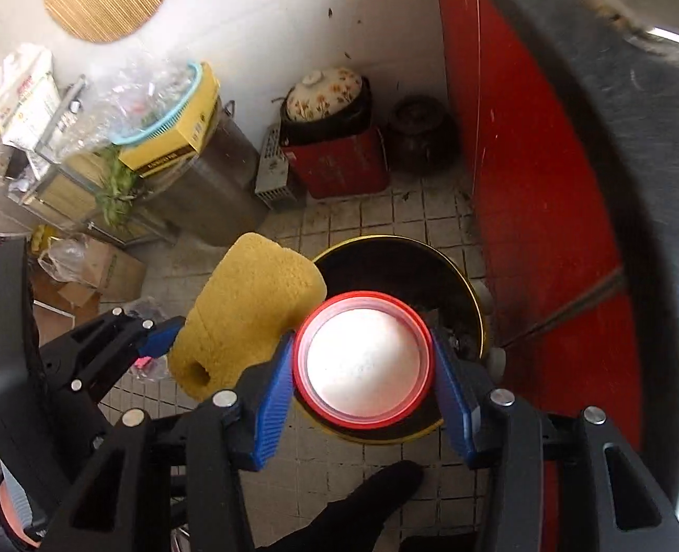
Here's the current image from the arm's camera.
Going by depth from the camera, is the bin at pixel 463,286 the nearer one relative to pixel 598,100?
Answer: no
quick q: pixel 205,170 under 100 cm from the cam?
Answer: yes
